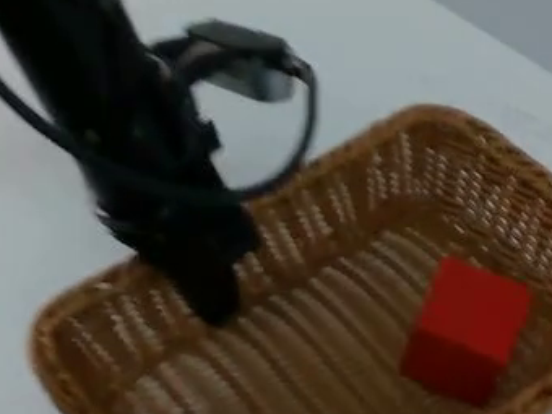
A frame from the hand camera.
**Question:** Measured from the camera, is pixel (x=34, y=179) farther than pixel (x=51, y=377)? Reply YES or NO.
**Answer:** YES

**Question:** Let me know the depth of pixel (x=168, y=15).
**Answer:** About 872mm

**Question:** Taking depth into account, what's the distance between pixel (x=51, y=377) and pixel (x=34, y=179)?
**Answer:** About 245mm

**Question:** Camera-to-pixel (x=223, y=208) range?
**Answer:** About 513mm

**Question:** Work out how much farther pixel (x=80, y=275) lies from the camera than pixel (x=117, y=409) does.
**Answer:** About 91mm

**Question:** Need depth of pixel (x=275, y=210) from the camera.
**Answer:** About 604mm

